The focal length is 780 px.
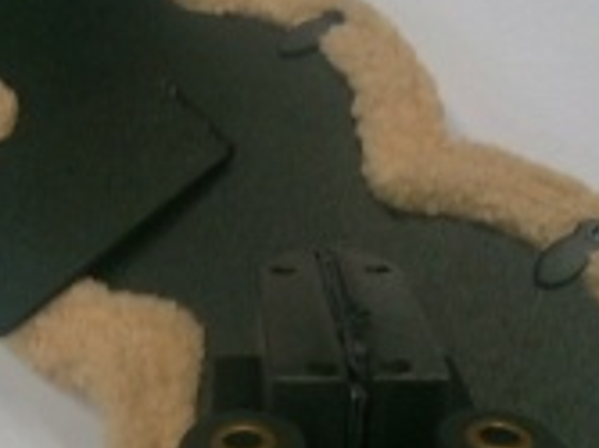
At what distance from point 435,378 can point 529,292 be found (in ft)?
0.323

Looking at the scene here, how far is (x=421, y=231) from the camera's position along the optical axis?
181 millimetres

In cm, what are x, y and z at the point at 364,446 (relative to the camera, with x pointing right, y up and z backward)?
(0.7, -2.3, -8.1)

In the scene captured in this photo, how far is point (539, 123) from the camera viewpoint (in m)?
0.227

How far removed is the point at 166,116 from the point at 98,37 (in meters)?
0.037

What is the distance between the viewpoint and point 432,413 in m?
0.081

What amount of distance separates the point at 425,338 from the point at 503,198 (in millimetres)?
100

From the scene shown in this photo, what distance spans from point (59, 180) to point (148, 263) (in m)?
0.032

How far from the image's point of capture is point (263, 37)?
213 millimetres

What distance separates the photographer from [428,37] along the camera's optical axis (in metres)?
0.244

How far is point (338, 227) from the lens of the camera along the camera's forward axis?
0.183m

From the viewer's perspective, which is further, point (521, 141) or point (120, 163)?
point (521, 141)

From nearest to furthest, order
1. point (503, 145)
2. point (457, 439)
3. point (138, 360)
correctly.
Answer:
point (457, 439) < point (138, 360) < point (503, 145)

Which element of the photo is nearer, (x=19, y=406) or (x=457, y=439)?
(x=457, y=439)

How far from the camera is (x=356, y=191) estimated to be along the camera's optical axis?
0.187 metres

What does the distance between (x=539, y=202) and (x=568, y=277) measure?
0.019 meters

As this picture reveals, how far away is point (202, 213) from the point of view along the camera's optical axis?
0.605ft

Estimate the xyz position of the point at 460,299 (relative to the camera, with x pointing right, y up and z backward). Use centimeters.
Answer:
(3.5, -1.7, -17.3)

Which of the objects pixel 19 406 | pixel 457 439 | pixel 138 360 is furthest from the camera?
pixel 19 406

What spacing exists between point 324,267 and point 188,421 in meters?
0.061

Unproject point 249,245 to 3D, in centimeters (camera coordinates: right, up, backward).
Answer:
(-1.2, -0.5, -18.0)

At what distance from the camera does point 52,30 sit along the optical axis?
216mm

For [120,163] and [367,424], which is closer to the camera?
[367,424]
